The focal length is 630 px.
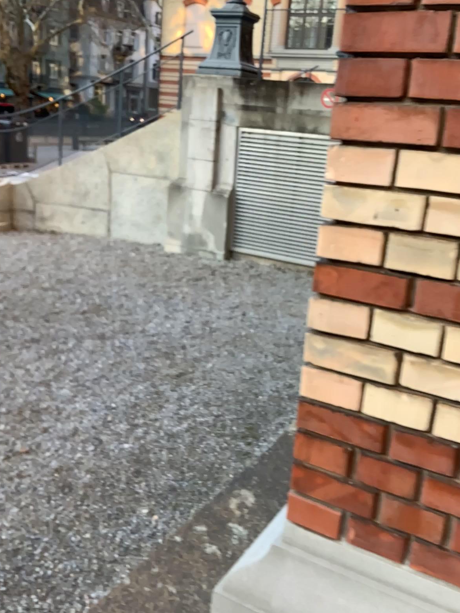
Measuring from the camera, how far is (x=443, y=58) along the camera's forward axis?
3.22 ft

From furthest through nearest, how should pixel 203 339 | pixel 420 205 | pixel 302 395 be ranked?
pixel 203 339 → pixel 302 395 → pixel 420 205

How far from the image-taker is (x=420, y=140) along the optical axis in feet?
3.35

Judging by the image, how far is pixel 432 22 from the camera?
97 cm

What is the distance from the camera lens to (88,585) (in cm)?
235

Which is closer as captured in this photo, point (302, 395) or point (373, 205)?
point (373, 205)

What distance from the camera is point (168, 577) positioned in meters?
2.39

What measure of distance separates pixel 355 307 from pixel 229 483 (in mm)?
2102

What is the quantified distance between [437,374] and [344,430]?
220 mm

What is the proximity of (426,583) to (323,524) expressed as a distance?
216 millimetres

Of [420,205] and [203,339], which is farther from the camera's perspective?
[203,339]

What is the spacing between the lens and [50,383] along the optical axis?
402cm

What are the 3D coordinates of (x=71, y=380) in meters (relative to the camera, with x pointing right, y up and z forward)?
(-1.03, -0.48, 4.08)

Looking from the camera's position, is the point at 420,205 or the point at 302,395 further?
the point at 302,395

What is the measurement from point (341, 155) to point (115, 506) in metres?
2.20

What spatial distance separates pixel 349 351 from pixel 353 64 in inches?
20.1

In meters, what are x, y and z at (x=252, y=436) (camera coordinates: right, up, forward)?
(0.13, -0.73, 3.55)

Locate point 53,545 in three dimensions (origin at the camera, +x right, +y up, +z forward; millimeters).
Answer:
(-708, -957, 2552)

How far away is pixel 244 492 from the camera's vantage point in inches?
117

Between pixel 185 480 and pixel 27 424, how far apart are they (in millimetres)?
1013

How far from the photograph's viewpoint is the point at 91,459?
3.18 metres

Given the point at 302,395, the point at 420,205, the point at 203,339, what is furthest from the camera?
the point at 203,339

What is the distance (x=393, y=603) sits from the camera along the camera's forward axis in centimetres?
122
